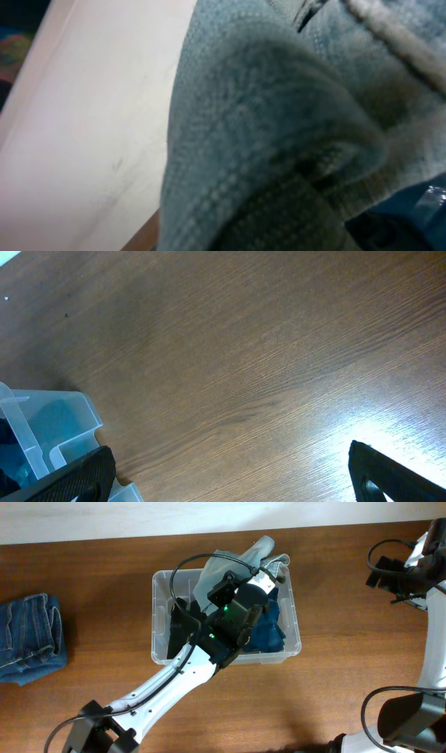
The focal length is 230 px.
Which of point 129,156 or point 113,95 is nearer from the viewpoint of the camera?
point 113,95

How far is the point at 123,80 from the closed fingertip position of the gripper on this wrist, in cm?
37.9

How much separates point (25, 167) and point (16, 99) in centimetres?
16.2

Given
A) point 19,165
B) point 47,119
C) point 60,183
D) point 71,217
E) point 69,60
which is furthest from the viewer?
point 71,217

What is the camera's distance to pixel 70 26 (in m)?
0.338

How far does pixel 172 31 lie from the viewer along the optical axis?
1.251 ft

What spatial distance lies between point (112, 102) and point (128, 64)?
8.3cm

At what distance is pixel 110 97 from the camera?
421mm

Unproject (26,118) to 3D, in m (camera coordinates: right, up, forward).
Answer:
(-0.354, 0.014, 0.402)

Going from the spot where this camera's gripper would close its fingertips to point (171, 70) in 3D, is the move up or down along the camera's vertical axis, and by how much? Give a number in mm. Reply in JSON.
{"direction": "up", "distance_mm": 137}

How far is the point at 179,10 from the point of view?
0.365 meters

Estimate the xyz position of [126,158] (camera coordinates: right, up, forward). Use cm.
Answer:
(-22.2, -7.4, 51.5)

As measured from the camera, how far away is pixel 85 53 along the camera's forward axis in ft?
1.200

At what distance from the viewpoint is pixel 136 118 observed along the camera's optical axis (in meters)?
0.461

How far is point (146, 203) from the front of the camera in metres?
0.621

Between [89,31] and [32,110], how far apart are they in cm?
18.2

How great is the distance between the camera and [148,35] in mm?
375

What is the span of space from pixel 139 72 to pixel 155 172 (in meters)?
0.265

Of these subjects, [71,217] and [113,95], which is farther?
[71,217]

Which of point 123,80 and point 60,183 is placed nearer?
point 123,80

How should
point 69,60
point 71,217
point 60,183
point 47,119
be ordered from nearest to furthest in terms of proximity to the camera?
point 69,60 < point 47,119 < point 60,183 < point 71,217

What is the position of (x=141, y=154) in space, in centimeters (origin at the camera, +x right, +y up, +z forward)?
(-18.8, -6.5, 51.9)

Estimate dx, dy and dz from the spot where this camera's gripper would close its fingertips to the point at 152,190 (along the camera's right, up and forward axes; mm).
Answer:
(-187, -135, 500)

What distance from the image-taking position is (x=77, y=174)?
50.5 cm

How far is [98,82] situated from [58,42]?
8.1 centimetres

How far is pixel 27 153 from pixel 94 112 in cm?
16.0
